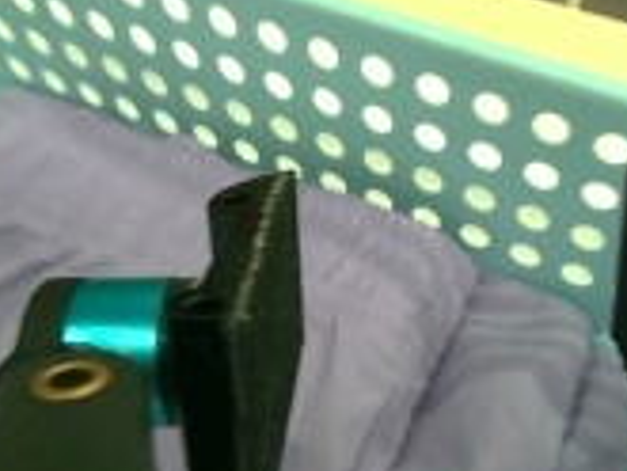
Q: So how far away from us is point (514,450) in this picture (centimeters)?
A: About 18.0 cm.
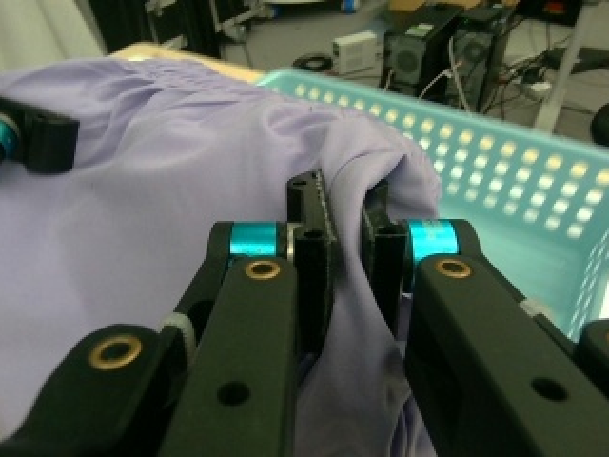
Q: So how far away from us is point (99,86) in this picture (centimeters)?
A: About 17.3 cm.
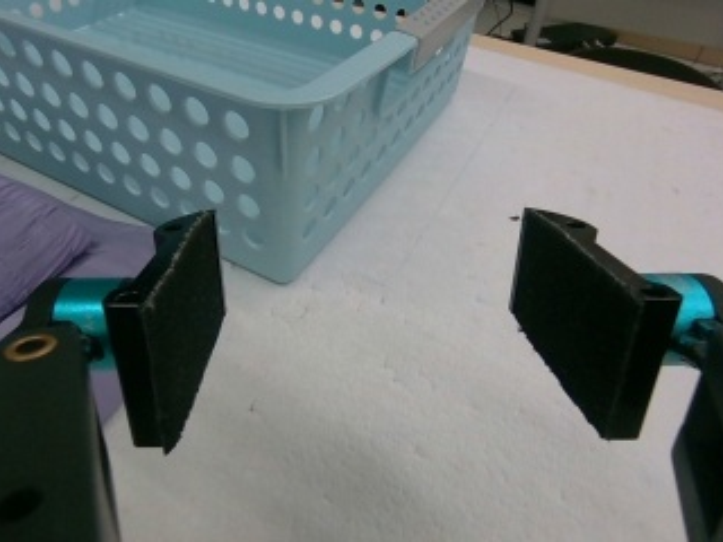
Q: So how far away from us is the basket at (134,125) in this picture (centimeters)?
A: About 16.5 cm.
